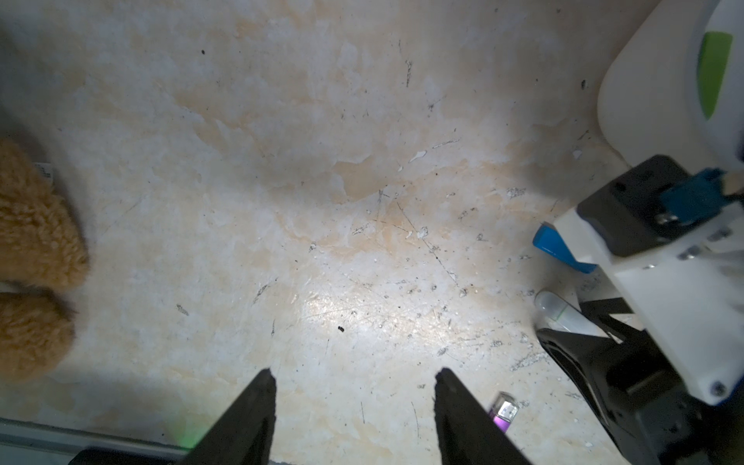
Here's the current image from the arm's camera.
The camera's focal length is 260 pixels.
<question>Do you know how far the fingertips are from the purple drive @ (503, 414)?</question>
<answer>19.7 cm</answer>
